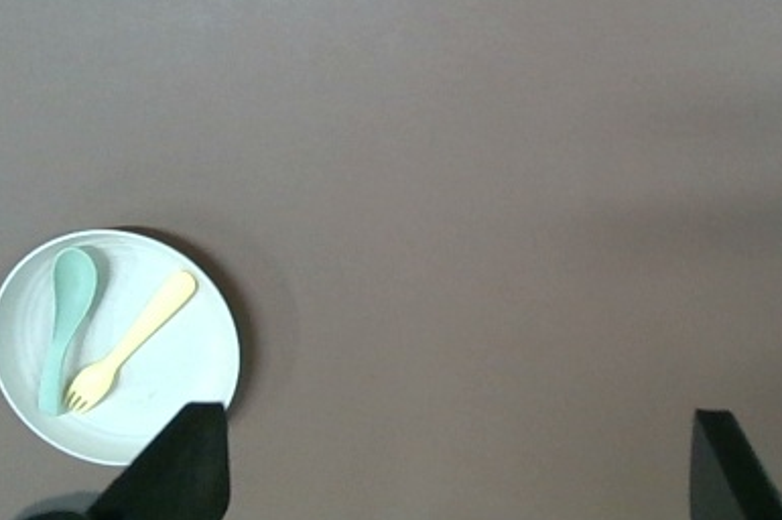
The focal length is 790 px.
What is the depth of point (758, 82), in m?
0.61
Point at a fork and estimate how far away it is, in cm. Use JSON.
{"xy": [131, 340], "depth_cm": 63.7}
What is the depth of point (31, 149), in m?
0.61
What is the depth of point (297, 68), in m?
0.60
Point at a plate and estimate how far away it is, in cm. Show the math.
Location: (161, 370)
Opposite edges: (7, 398), (210, 282)
Span in the image = √((210 − 7)² + (398 − 282)²) = 234 px
Physical span ≈ 18.9 cm
Depth = focal length × physical span ÷ span in the image = 790 × 18.9 ÷ 234 = 63.8 cm
